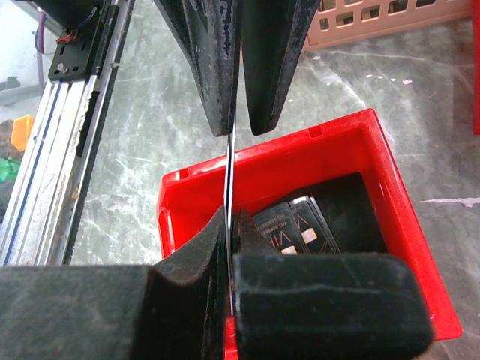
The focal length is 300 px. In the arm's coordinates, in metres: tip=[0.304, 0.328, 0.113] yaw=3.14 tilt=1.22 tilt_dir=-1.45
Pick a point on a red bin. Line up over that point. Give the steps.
Red bin: pixel (300, 154)
Going straight down, the gripper lands at: (279, 233)
Offset right in the picture ≈ 0.027 m
Offset up in the picture ≈ 0.041 m
Picture right, in the arm's axes = (cos(yaw), sin(yaw)) = (cos(3.14), sin(3.14)) = (-1.000, 0.002)
Picture up, in the arm's axes = (-sin(yaw), cos(yaw)) = (-0.002, -1.000)
Move = offset right × picture right + offset up × picture up = 0.027 × (-1.000, 0.002) + 0.041 × (-0.002, -1.000) = (-0.027, -0.041) m
Target = tip + move = (0.304, 0.328) + (-0.027, -0.041) = (0.277, 0.287) m
Length of the move = √((-0.027)² + (-0.041)²) = 0.049 m
Lined up already (within 0.02 m)? 0.049 ≥ 0.02, so no
